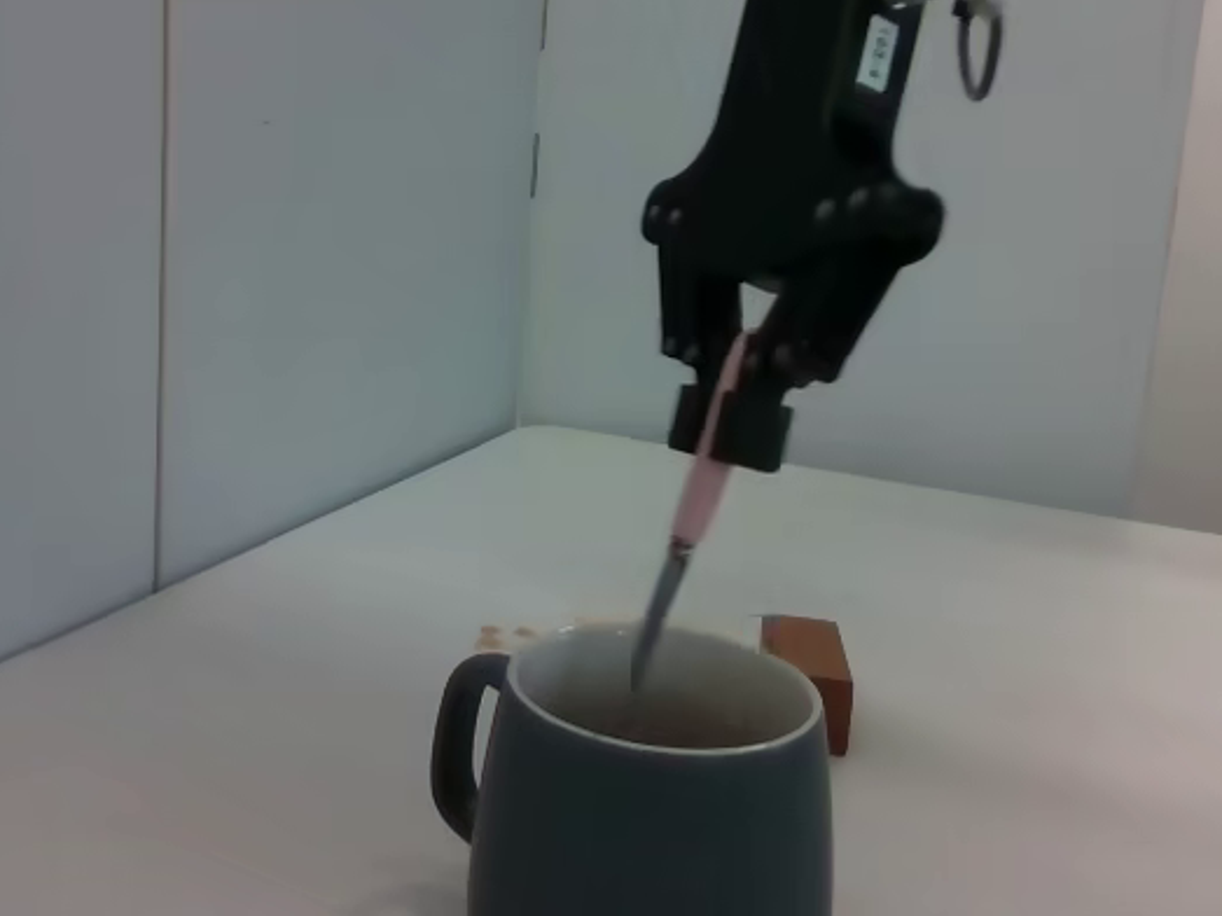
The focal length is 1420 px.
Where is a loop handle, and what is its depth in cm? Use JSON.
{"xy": [461, 739], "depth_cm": 41.6}
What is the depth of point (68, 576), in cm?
59.5
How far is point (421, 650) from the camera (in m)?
0.60
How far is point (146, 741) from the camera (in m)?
0.51
